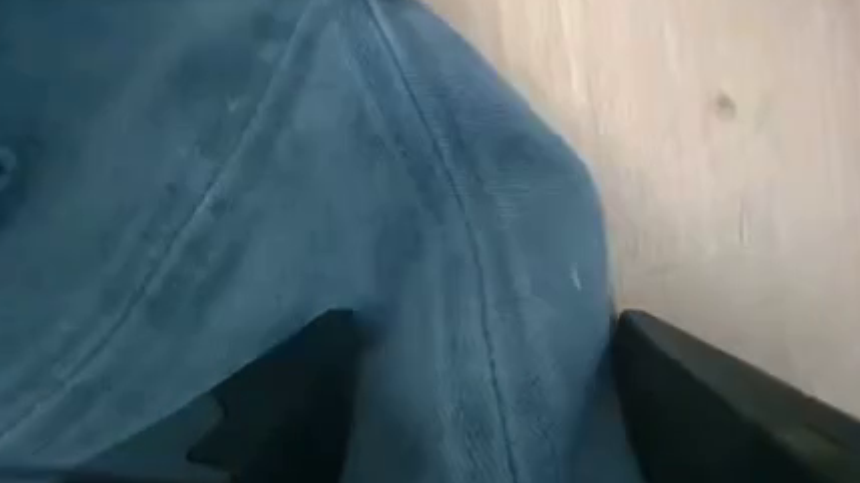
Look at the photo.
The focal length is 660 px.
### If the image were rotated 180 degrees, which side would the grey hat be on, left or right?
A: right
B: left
A

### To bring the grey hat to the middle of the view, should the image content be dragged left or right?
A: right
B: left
A

